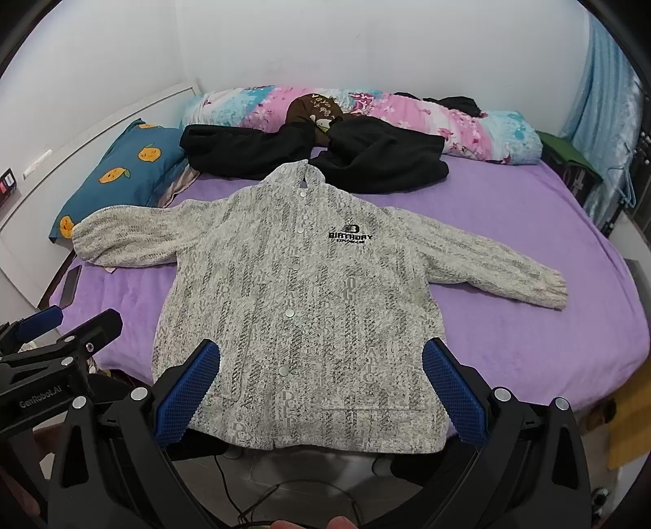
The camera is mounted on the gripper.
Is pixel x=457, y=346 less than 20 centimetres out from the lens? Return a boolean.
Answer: False
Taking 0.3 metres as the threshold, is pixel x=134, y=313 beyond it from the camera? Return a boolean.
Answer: True
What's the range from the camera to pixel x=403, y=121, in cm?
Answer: 92.5 centimetres.
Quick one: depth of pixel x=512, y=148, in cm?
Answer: 83.8 centimetres.
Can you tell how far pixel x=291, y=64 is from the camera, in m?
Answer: 1.042 metres.
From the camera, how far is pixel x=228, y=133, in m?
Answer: 0.741 metres.
